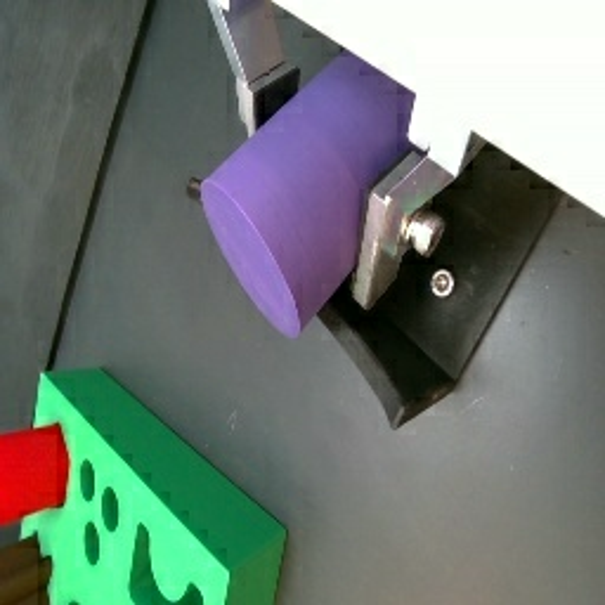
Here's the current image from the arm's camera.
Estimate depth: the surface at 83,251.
About 372mm
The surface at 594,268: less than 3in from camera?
No
